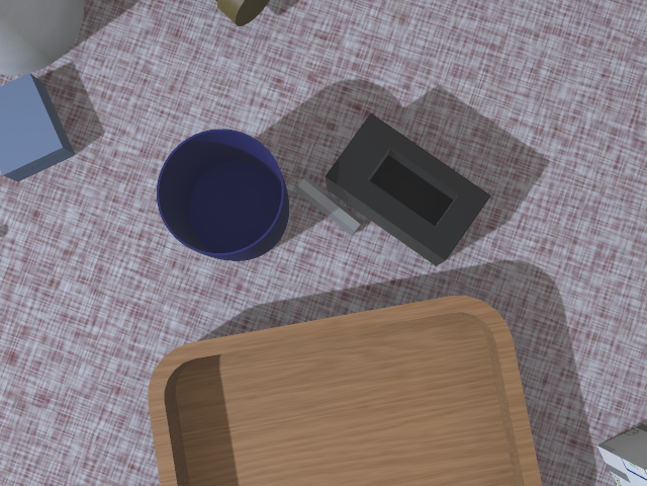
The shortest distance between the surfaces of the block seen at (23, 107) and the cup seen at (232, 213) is 3 inches.
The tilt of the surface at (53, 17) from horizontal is 87°.
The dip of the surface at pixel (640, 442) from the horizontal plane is 90°.
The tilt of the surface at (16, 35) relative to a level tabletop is 88°.
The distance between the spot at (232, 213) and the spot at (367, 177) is 3 inches.
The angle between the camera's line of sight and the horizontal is 84°.
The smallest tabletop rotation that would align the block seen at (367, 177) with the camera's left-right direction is 36°.
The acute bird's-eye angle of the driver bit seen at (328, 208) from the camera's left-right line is 39°.
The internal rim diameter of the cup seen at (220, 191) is 2 inches.
